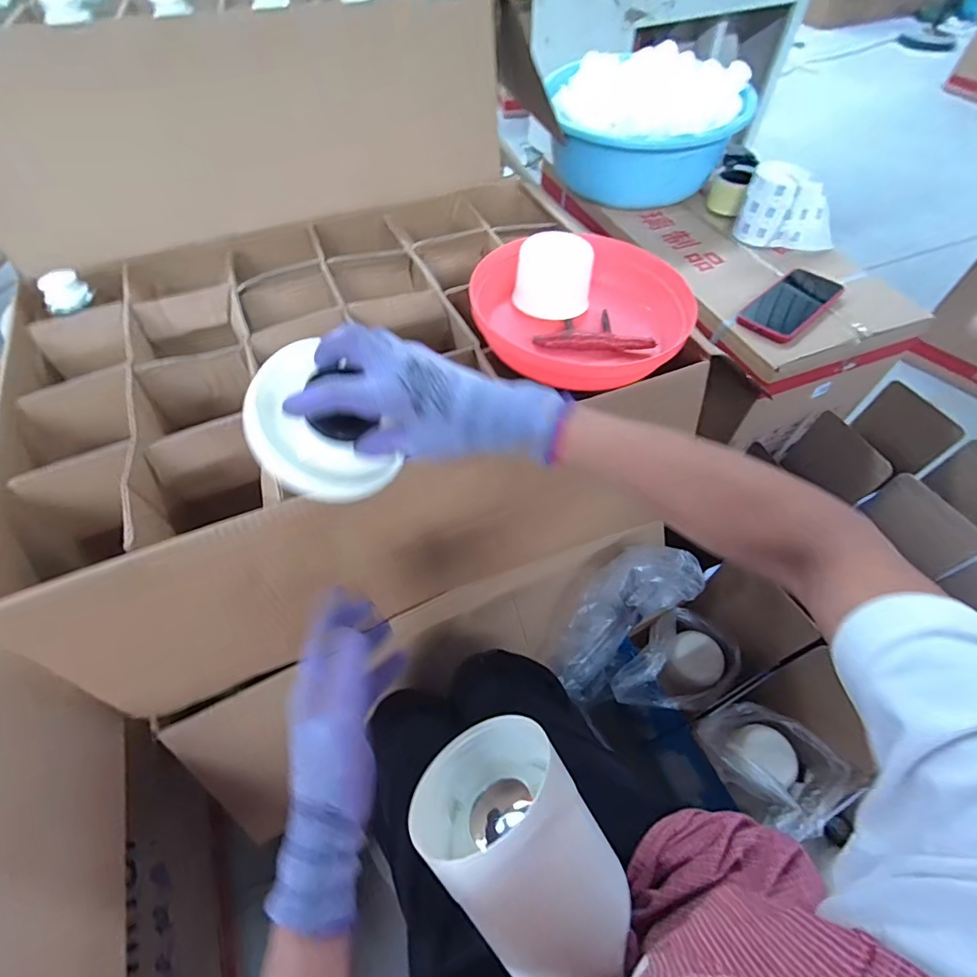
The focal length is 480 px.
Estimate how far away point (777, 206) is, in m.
0.744
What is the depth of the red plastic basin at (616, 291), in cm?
52.6
